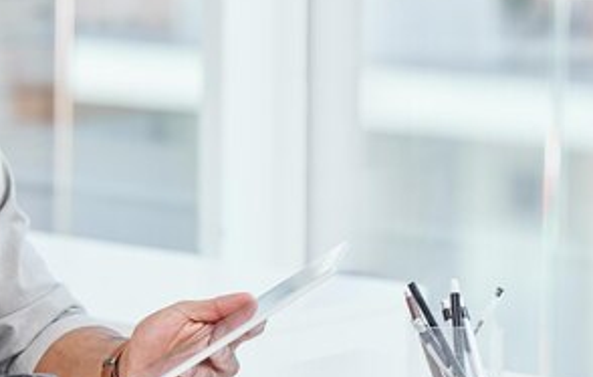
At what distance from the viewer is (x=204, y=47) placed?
14.3 feet

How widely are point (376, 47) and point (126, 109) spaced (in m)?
1.73

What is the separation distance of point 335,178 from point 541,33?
593 mm

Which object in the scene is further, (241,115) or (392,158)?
(392,158)

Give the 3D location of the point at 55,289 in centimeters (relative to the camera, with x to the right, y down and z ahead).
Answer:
(-26, 11, 240)

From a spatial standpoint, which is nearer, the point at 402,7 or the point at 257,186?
the point at 257,186

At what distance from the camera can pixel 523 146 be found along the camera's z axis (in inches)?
526

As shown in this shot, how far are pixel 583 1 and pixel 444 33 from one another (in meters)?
3.31

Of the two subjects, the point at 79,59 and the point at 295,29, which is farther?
the point at 79,59

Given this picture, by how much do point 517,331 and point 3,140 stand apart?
1.24 meters

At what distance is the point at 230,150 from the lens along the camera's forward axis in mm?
4381

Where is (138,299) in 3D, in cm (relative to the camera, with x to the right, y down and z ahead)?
(-20, 14, 281)

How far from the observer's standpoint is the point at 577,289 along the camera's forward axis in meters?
6.05

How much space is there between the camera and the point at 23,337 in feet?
7.74

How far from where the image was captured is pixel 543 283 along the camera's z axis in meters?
4.42

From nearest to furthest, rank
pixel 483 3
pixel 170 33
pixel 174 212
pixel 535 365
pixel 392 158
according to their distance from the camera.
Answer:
1. pixel 535 365
2. pixel 174 212
3. pixel 392 158
4. pixel 170 33
5. pixel 483 3

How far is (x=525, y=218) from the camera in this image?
1205 centimetres

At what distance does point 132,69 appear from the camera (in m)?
15.3

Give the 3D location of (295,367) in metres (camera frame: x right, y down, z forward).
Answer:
(0.00, 0.20, 2.44)

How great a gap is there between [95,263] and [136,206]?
12.6 ft

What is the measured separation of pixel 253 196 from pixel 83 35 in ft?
37.0

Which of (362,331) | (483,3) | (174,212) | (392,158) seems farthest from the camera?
(483,3)

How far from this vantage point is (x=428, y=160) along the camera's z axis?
8530mm
